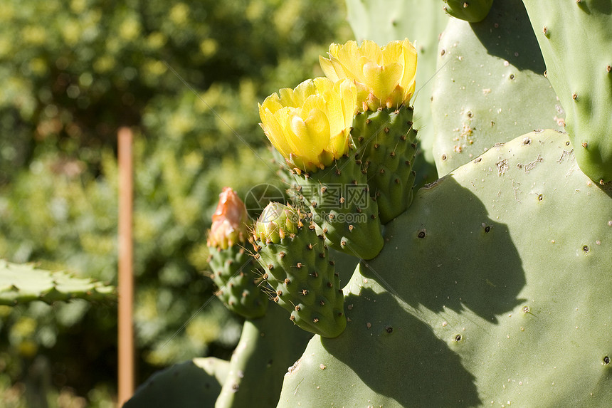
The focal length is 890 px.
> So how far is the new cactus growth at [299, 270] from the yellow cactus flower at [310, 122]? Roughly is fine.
The distance is about 0.08 m.
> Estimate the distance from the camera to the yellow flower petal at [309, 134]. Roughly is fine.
Around 0.49 m.
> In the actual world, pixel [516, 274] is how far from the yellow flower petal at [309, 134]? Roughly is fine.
I'd say 0.15 m.
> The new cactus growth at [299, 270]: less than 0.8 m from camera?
yes
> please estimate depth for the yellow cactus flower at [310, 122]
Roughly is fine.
Somewhere near 0.49 m.
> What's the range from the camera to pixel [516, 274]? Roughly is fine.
Roughly 0.53 m from the viewpoint.
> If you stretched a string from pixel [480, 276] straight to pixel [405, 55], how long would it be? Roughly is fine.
Close to 0.14 m.
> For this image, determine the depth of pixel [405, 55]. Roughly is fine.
Approximately 0.53 m.
